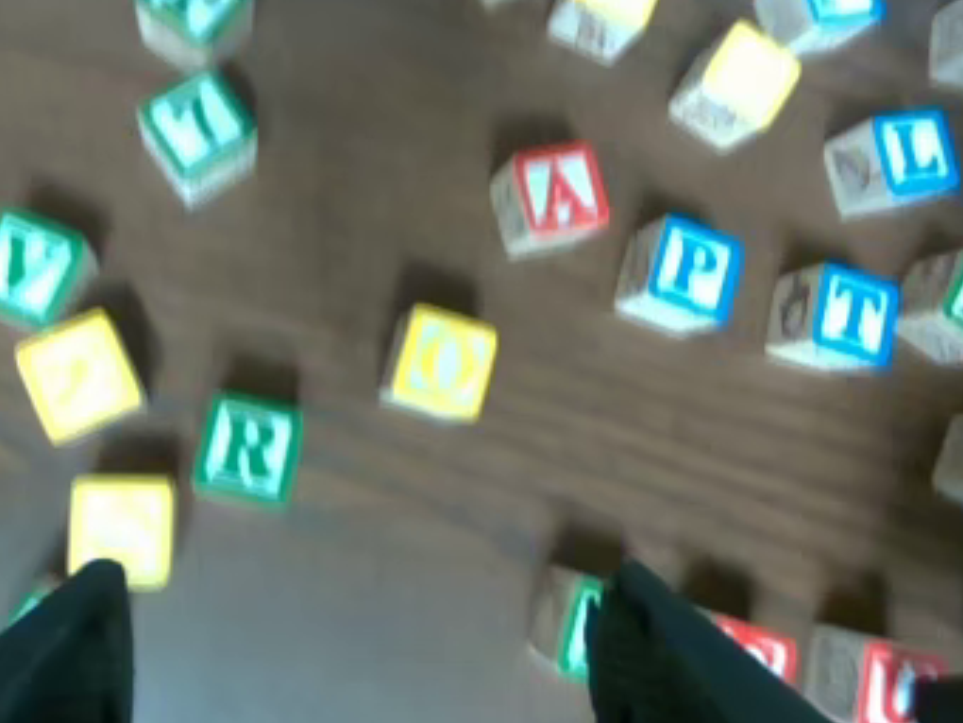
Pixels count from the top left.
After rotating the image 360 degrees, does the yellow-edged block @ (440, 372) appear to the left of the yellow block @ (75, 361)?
no
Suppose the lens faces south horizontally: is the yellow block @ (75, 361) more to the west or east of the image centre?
east
